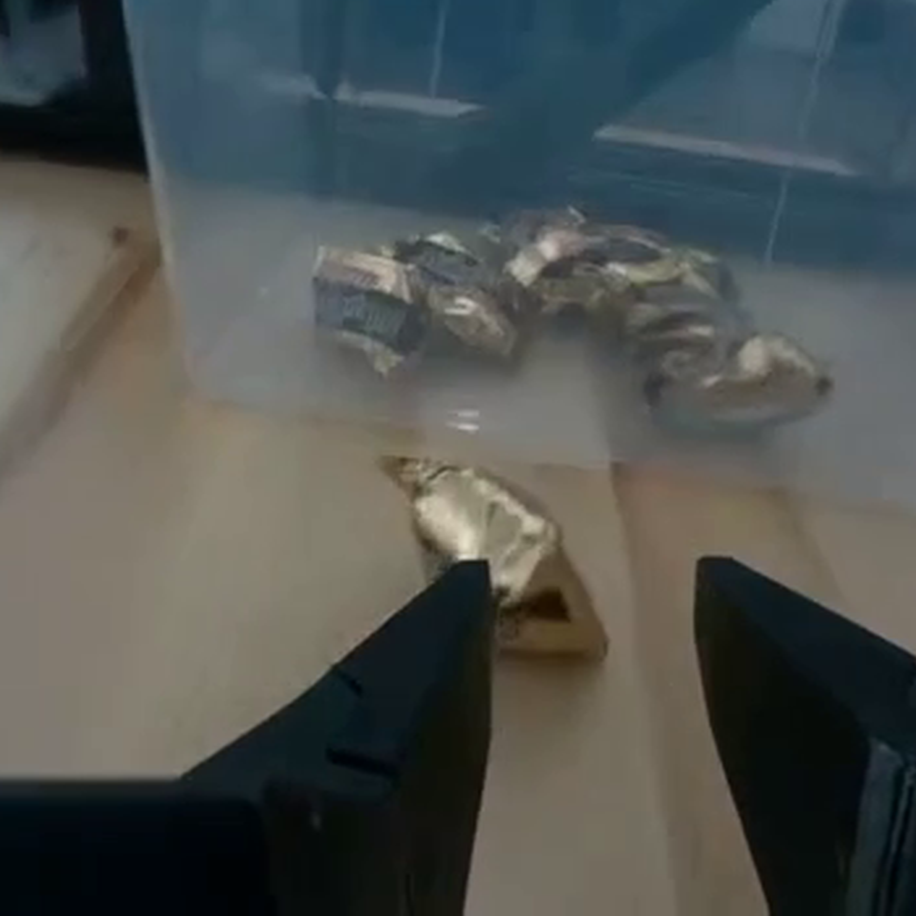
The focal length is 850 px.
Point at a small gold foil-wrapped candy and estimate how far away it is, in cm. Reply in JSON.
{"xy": [370, 310], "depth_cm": 19.8}
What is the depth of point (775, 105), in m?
0.16
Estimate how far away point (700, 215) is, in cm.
17.6
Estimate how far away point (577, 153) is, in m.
0.17
